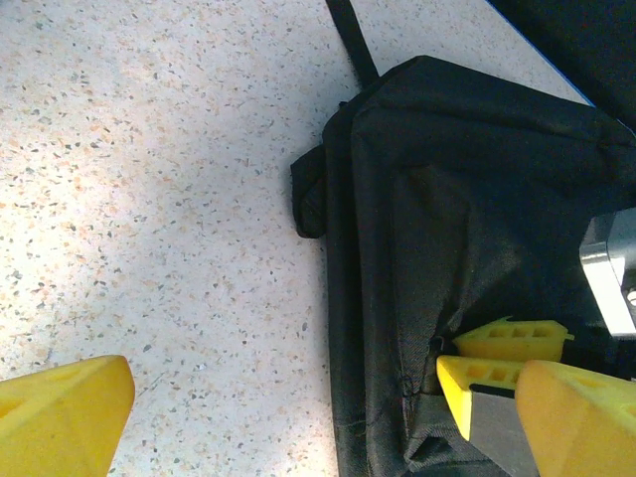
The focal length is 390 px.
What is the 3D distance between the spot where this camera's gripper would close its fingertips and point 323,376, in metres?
0.17

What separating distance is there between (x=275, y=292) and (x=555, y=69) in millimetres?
469

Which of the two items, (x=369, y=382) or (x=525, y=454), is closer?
(x=525, y=454)

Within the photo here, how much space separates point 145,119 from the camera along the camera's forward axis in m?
0.23

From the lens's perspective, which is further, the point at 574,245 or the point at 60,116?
the point at 574,245

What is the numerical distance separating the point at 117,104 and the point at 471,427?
256mm

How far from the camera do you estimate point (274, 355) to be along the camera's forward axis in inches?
9.43

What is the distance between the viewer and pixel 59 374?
0.08 m

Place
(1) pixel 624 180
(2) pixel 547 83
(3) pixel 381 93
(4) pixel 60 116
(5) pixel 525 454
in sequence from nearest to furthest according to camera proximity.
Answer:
(5) pixel 525 454, (4) pixel 60 116, (3) pixel 381 93, (1) pixel 624 180, (2) pixel 547 83

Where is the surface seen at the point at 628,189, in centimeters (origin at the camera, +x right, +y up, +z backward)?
(26.8, 4.2, -33.0)

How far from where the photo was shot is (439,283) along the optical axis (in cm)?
22.4

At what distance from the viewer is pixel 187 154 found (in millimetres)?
234

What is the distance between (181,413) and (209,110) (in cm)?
18.0

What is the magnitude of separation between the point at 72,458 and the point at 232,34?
0.859 feet

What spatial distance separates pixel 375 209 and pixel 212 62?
14.4cm

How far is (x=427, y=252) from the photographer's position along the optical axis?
229 millimetres

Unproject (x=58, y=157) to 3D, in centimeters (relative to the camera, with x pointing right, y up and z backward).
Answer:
(-13.6, 4.2, -20.0)

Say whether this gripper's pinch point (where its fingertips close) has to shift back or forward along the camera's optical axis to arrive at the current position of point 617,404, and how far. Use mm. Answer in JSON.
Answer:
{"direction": "back", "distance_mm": 25}

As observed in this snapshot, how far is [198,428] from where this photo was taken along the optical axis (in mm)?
211

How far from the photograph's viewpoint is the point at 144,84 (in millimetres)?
228

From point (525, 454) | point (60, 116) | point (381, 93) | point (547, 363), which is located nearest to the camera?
point (547, 363)

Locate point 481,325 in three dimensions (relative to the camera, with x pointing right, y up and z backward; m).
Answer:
(0.095, -0.051, -0.224)

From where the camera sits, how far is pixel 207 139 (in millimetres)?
241

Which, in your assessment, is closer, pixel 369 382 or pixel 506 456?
pixel 506 456

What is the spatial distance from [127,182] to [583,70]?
1.853 ft

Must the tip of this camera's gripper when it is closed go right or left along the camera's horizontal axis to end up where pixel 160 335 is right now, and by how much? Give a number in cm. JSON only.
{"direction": "left", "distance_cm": 8.7}

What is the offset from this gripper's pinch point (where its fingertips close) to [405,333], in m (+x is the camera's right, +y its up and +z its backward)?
(0.050, -0.021, -0.130)
